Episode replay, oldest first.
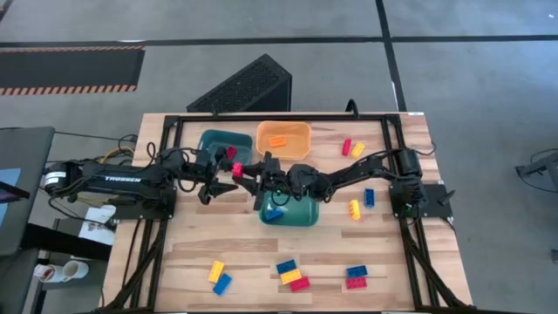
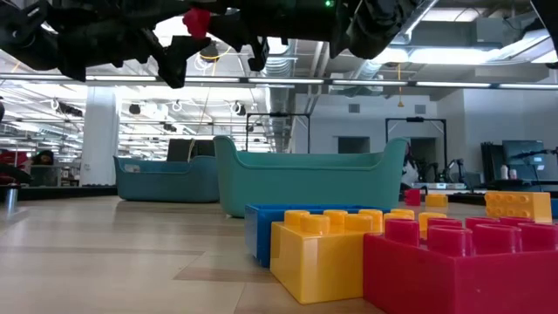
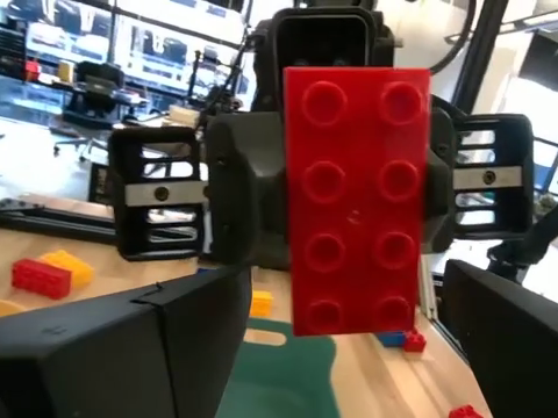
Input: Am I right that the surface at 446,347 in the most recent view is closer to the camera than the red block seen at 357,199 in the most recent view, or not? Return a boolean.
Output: False
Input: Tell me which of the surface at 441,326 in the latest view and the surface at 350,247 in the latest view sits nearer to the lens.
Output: The surface at 350,247 in the latest view
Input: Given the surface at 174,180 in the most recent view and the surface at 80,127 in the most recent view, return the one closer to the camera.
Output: The surface at 174,180 in the most recent view
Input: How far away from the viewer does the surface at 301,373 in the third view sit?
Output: About 15.1 inches
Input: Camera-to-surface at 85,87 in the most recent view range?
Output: About 132.1 inches
